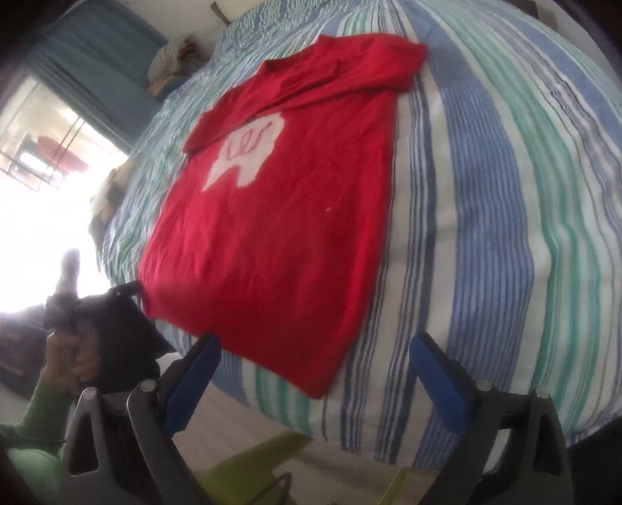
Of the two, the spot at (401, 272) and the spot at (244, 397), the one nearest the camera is the spot at (401, 272).
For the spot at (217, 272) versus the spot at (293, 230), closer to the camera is the spot at (293, 230).
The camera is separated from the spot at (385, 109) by 18 centimetres.
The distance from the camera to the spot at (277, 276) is 18 centimetres.
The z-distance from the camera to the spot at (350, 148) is 18 centimetres.
